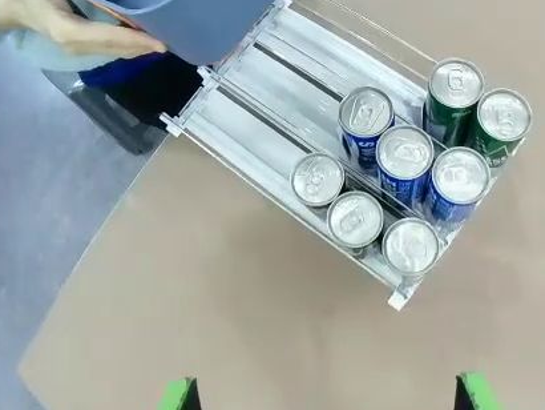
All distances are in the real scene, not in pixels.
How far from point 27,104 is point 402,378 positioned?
1.957m

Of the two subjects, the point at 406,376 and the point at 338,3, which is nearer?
the point at 406,376

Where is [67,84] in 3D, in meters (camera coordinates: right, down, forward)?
(-0.615, -0.360, 1.313)

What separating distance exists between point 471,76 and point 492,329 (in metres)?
0.280

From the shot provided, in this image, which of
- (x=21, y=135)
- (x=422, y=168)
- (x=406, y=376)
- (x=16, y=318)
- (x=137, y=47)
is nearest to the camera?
(x=137, y=47)

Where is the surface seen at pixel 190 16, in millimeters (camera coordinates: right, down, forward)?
(-60, -133, 320)

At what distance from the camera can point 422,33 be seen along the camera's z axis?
1.874 feet

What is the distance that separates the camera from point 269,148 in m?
0.591

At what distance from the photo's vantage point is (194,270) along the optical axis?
0.589 metres

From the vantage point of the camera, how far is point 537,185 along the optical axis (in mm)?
502

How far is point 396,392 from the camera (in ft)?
1.643

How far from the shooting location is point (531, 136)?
514 millimetres

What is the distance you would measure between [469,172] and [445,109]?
6.6 cm

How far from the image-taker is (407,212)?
522 mm

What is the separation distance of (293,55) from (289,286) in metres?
0.296

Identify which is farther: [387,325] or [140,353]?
[140,353]

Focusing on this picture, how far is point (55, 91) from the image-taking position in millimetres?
1859

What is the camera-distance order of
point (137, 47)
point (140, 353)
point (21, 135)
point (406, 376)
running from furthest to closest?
point (21, 135)
point (140, 353)
point (406, 376)
point (137, 47)

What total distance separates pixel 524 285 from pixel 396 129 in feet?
0.805

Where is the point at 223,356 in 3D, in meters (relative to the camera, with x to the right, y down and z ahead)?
(-0.061, 0.181, 0.560)

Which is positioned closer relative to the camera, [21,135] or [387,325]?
[387,325]

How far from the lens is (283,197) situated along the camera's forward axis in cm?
57.4

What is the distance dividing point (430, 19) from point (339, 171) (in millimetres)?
288
